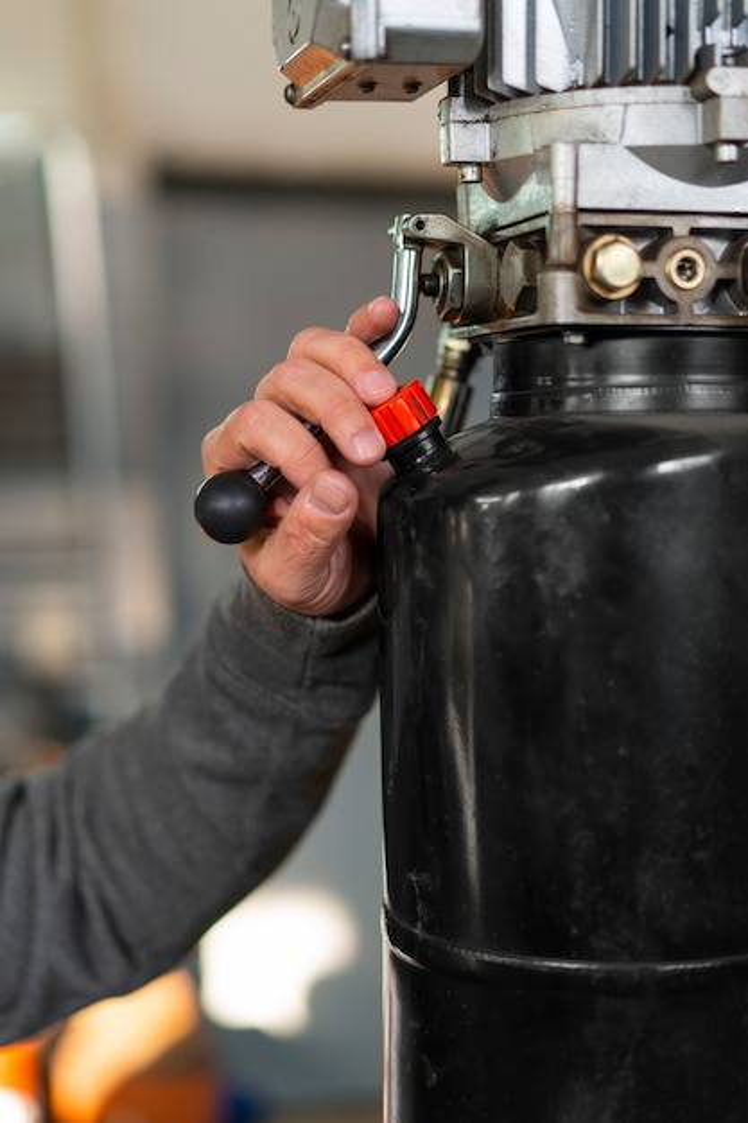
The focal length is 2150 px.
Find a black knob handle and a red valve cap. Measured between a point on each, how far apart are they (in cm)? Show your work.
Black knob handle: at (232, 506), depth ≈ 94.1 cm
Red valve cap: at (404, 413), depth ≈ 92.6 cm
Gap in the image plane ≈ 8.5 cm
Depth gap = 94.1 − 92.6 = 1.5 cm
Straight-line distance = √(gap in the image plane² + depth gap²) = √(8.5² + 1.5²) = 8.6 cm
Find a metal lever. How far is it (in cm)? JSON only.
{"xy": [252, 485], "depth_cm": 95.1}
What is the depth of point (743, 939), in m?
0.86
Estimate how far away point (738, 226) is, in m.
0.87
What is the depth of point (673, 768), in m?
0.85
